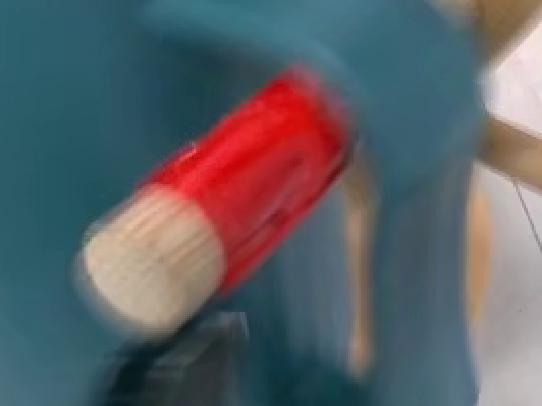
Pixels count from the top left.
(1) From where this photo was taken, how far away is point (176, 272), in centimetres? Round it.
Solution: 7
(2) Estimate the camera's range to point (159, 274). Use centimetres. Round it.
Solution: 7
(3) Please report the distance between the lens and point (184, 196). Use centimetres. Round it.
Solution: 7
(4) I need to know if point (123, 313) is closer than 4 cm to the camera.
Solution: no
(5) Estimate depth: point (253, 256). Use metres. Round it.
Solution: 0.08
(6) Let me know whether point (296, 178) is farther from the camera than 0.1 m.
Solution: no
